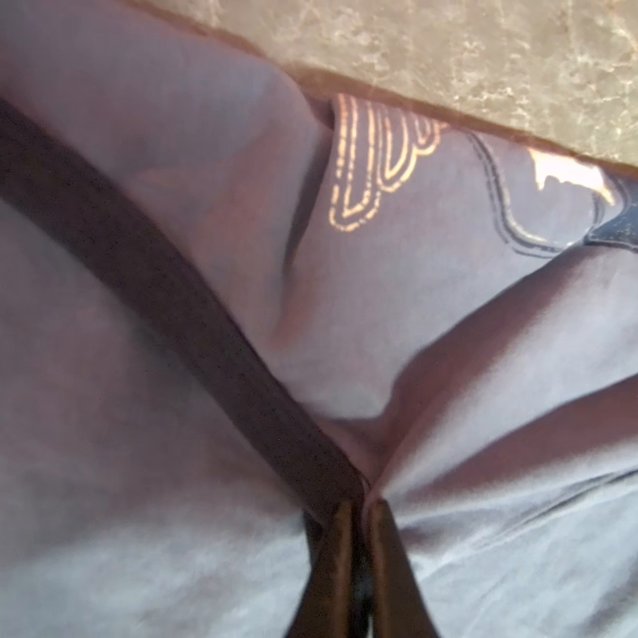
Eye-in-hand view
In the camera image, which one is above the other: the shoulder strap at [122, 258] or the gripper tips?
The shoulder strap at [122, 258].
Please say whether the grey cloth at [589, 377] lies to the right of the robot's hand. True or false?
True.
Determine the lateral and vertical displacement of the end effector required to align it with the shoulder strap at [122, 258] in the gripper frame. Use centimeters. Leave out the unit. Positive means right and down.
-6.1, -5.9
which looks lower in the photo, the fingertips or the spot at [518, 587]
The spot at [518, 587].
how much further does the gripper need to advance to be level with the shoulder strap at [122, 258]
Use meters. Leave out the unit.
0.026
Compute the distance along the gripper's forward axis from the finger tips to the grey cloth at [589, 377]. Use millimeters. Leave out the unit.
45
